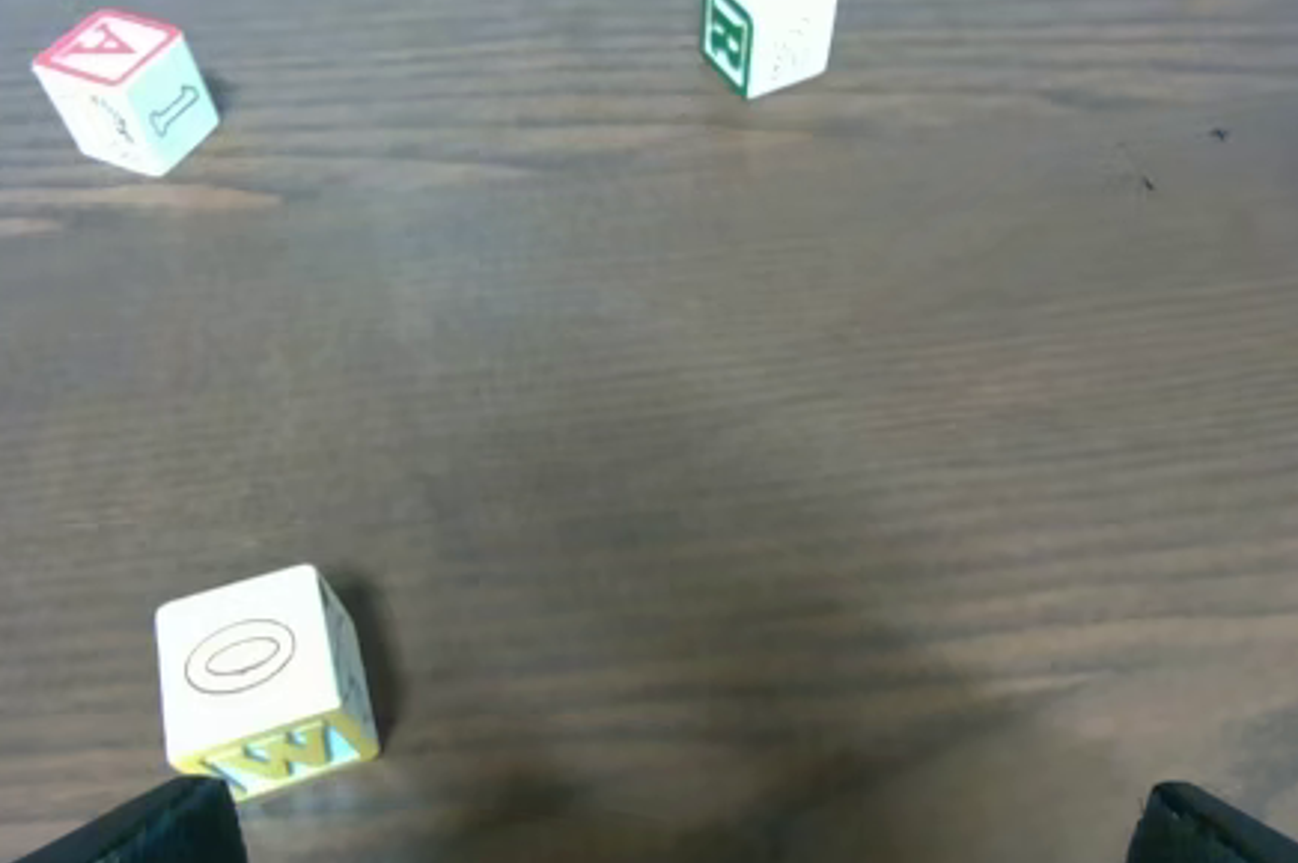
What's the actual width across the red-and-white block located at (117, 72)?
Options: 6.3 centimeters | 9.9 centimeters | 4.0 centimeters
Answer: 4.0 centimeters
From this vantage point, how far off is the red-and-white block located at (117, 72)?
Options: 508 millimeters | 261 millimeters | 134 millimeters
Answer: 261 millimeters
